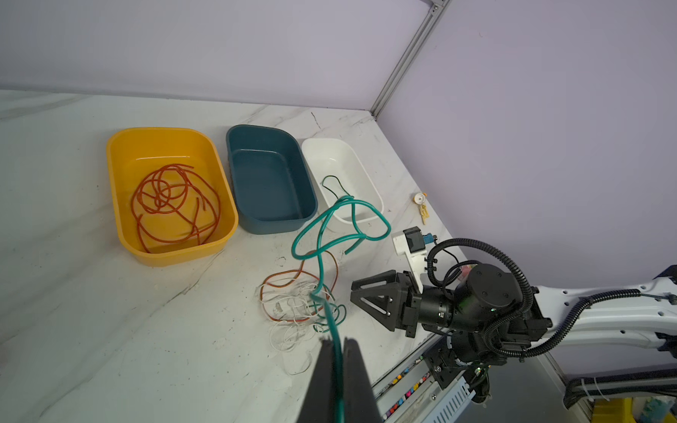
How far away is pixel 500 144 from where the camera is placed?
2.369ft

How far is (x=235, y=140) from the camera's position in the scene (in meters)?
0.58

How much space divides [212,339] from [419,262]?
341 mm

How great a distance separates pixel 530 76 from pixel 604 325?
0.56 m

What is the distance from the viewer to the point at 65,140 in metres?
0.46

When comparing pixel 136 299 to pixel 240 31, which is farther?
pixel 240 31

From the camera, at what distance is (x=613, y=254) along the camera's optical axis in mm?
581

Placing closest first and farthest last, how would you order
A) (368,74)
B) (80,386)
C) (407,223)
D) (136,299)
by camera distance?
(80,386) < (136,299) < (407,223) < (368,74)

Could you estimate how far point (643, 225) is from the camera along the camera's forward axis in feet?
1.76

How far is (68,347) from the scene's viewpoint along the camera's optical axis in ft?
1.09

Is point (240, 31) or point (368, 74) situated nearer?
point (240, 31)

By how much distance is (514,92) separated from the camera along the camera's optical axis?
0.67 meters

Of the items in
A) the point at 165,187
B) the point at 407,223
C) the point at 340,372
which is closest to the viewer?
the point at 340,372

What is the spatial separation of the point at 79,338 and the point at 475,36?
1.03 m

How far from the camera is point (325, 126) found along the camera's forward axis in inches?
32.19

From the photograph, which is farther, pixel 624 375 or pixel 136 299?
pixel 624 375

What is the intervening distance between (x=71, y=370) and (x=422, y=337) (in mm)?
578

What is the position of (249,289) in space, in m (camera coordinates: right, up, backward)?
(-0.160, -0.131, -0.464)

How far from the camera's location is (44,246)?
372mm

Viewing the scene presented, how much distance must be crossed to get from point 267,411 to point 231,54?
2.282ft

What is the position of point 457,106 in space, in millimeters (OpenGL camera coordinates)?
(374, 309, -798)

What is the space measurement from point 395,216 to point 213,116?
537 millimetres

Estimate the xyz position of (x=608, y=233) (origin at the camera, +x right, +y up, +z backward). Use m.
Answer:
(0.621, -0.048, -0.581)
